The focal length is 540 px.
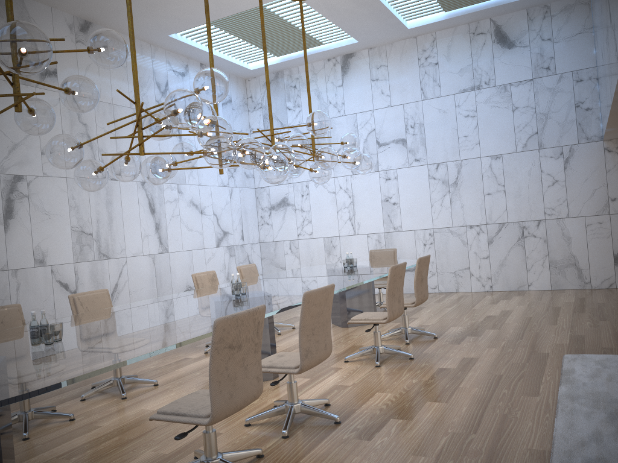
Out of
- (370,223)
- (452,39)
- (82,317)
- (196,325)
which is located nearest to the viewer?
(196,325)

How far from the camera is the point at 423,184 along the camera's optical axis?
10435 mm

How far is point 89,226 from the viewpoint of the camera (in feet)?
26.6

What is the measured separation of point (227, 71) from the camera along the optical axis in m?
11.5

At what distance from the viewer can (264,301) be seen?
4.63 m

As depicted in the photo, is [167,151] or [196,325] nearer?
[196,325]

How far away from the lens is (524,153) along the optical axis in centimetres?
957

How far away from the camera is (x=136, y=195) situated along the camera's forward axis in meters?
9.00

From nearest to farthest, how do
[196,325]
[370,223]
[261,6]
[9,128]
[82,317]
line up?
1. [196,325]
2. [82,317]
3. [261,6]
4. [9,128]
5. [370,223]

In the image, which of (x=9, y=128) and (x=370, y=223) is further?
(x=370, y=223)

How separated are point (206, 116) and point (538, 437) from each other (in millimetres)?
3445

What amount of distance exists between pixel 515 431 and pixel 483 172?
7.14 m

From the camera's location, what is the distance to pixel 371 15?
9145 millimetres

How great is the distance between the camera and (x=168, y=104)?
3.80 meters

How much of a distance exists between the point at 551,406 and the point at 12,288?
6.42 metres

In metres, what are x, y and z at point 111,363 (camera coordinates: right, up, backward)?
(-0.98, -0.66, -2.67)

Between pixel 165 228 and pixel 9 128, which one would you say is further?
pixel 165 228

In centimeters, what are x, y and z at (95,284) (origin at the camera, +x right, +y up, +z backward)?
(-323, -80, -811)

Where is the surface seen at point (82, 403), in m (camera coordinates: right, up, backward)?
(-2.10, -1.60, -4.96)

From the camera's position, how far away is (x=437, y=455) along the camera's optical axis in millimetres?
3210

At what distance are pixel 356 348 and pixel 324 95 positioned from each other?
262 inches

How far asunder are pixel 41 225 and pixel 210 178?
394 centimetres

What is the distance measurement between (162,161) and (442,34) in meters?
7.18
